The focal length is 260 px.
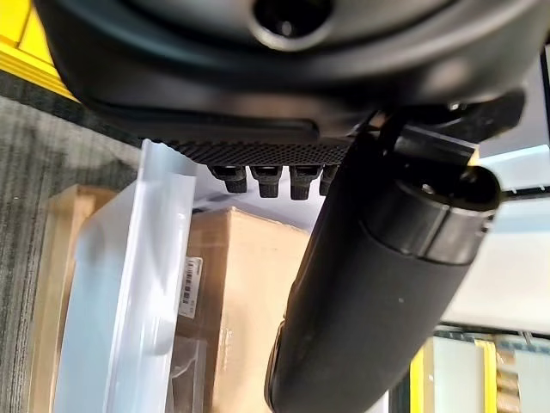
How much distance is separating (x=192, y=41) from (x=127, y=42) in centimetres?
1.0

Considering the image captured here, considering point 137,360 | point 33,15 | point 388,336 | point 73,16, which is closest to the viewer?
point 73,16

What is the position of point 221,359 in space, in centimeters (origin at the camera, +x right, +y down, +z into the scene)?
(-5.6, 12.6, 23.0)

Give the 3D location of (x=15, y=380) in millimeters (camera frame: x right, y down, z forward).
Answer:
(-397, 243, 376)

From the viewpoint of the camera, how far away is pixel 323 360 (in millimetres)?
65

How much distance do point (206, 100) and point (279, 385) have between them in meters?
0.08

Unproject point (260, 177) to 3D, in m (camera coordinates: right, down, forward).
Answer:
(-0.012, -0.019, 0.126)

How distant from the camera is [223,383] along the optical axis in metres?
0.23

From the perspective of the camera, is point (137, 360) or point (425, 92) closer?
point (425, 92)

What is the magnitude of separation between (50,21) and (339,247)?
63 millimetres

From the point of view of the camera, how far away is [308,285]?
0.209ft

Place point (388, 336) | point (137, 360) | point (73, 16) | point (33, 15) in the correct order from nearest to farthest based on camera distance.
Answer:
point (73, 16)
point (388, 336)
point (137, 360)
point (33, 15)

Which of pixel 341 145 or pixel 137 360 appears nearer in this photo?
pixel 341 145

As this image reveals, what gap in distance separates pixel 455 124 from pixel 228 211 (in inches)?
8.81

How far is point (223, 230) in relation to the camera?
25.3 centimetres

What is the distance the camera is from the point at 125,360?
12.5 centimetres

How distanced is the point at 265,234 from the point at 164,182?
0.494 ft

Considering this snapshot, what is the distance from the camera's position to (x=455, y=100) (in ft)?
0.15

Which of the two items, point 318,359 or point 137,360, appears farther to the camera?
point 137,360

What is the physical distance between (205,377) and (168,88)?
0.823 feet

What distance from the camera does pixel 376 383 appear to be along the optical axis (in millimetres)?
66

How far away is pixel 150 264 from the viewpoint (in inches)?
5.07

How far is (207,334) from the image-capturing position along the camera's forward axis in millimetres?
237
